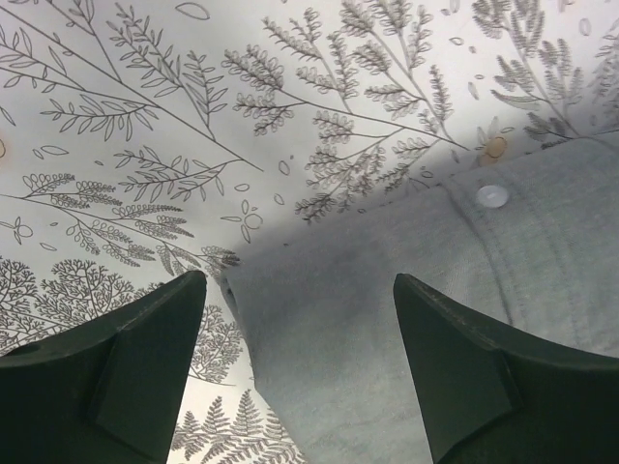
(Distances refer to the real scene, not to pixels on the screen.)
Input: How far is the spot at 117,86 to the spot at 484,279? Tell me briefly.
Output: Estimated: 167 mm.
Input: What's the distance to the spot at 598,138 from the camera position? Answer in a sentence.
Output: The camera is 179 mm from the spot at 598,138.
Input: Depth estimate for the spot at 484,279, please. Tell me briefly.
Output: Approximately 161 mm.
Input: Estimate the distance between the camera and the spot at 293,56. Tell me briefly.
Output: Roughly 150 mm from the viewpoint.
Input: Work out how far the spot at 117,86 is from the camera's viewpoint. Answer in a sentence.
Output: The spot at 117,86 sits about 142 mm away.
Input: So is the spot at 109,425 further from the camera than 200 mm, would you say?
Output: No.
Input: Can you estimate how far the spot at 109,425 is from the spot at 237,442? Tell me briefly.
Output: About 199 mm.
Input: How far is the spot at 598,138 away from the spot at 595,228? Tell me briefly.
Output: About 52 mm, straight-line.
